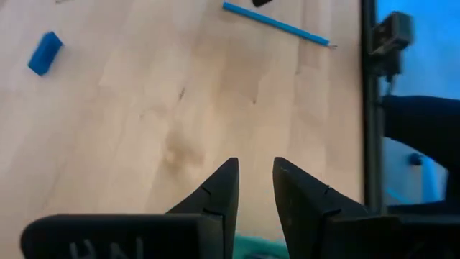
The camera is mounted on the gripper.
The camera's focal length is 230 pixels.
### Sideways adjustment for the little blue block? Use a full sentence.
I need to move sideways to line up with the little blue block, and the move is 21.9 cm to the left.

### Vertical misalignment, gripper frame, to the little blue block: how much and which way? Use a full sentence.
Relative to where the jaws point in the wrist view, the little blue block is 6.0 cm up.

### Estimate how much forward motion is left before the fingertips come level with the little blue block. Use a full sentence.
Only counting the approach direction, the little blue block is forward of the fingertip plane by 18.5 cm.

